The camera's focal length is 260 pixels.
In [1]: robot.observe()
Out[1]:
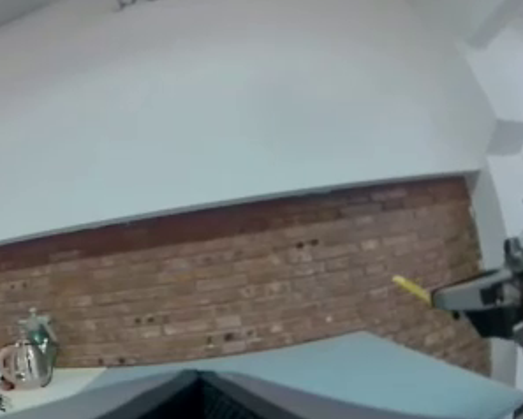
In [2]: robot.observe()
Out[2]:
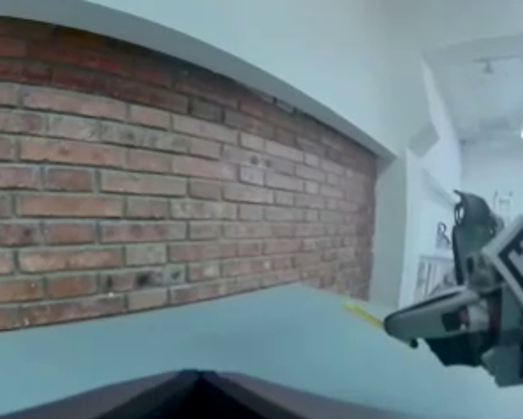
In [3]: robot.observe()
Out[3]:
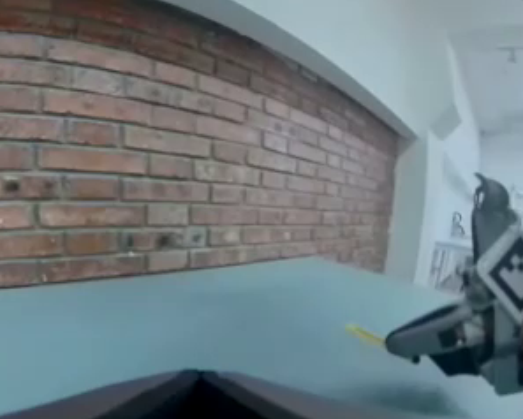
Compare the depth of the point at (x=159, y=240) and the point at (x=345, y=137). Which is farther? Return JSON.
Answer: {"value": "point at (x=345, y=137)"}
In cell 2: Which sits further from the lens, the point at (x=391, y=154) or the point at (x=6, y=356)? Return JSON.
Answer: {"value": "point at (x=391, y=154)"}
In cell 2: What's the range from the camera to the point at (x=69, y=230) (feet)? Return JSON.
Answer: {"value_ft": 1.5}
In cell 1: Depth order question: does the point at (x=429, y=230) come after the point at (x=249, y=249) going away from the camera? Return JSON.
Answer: {"value": true}
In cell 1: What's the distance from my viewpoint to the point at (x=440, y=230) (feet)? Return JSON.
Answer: {"value_ft": 4.8}
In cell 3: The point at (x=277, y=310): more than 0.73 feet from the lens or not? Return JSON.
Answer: {"value": true}
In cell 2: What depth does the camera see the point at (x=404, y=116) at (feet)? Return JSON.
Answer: {"value_ft": 5.5}
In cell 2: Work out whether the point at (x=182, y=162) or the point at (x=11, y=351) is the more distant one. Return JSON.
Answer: {"value": "point at (x=182, y=162)"}
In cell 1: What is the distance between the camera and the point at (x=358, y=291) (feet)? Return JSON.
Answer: {"value_ft": 4.1}
